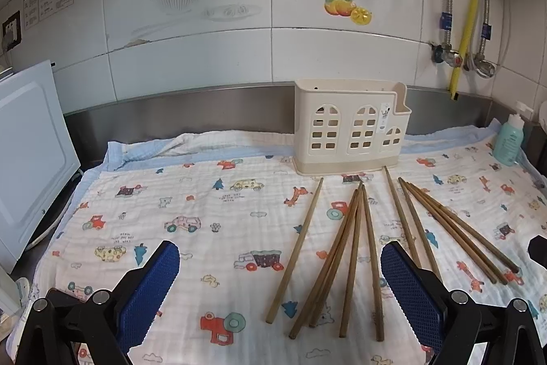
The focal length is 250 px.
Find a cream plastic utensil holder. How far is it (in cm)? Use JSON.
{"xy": [350, 125], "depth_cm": 35.7}
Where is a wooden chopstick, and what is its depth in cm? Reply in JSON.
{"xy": [273, 311], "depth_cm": 21.8}
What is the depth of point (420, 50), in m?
0.453
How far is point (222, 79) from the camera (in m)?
0.451
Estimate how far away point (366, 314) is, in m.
0.209
